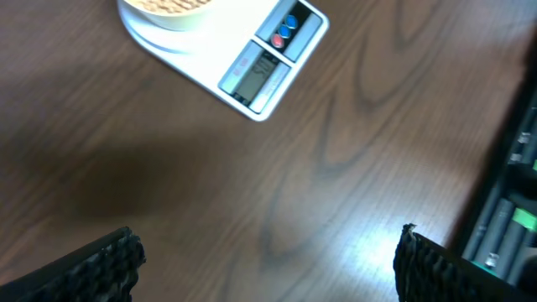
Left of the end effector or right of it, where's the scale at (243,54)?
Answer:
My answer: left.
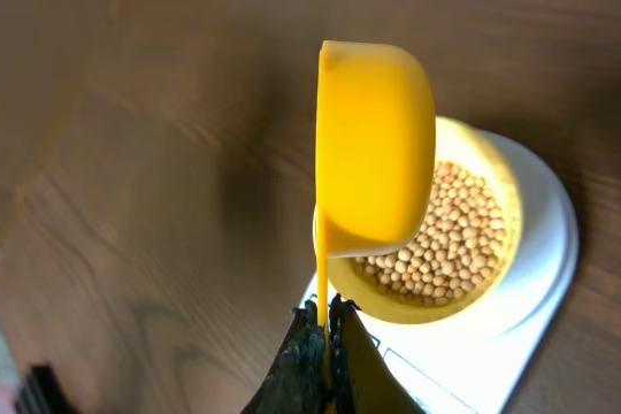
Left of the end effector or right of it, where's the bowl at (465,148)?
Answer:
My answer: right.
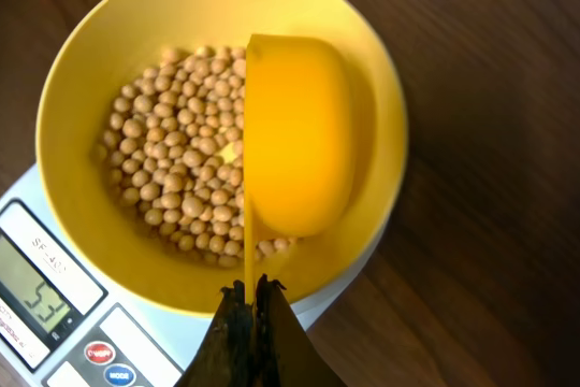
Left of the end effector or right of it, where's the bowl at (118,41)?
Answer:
My answer: left.
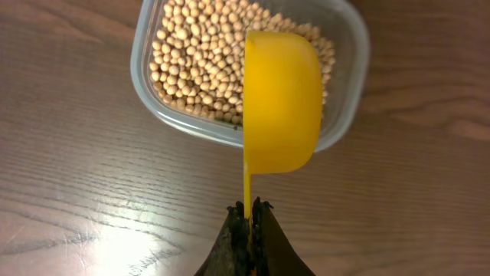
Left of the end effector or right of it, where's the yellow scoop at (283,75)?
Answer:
My answer: right.
